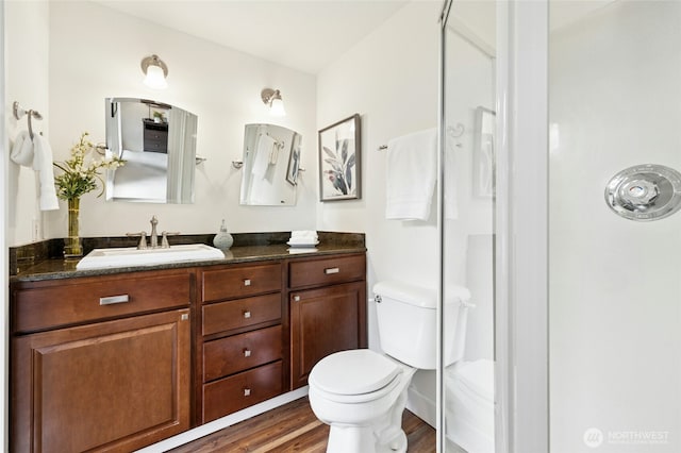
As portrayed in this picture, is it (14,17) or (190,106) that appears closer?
(14,17)

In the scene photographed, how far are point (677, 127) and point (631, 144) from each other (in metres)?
0.10

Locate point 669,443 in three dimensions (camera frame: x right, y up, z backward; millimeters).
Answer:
(956, -631, -833)

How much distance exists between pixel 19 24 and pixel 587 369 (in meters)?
2.36

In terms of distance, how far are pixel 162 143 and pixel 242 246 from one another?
0.82 metres

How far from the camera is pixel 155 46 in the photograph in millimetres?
1788

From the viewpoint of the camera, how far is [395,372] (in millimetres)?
1260

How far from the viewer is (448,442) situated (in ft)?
3.19

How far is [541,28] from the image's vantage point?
435 millimetres

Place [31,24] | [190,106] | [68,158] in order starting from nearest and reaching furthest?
1. [31,24]
2. [68,158]
3. [190,106]

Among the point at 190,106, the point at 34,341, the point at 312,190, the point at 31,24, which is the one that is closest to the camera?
the point at 34,341

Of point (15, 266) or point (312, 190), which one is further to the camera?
point (312, 190)

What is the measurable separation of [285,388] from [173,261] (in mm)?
927

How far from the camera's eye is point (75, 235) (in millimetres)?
1444

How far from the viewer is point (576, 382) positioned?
89cm

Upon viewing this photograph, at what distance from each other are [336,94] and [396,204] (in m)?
1.15

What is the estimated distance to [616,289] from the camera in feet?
2.95

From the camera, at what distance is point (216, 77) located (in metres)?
1.99

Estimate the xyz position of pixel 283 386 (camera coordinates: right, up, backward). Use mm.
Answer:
(-318, -894, -1604)

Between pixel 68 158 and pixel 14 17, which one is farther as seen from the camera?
pixel 68 158

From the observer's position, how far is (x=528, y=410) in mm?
436

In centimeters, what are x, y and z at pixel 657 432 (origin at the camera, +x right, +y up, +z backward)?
(92, -60, -83)

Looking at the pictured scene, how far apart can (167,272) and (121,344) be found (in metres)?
0.33
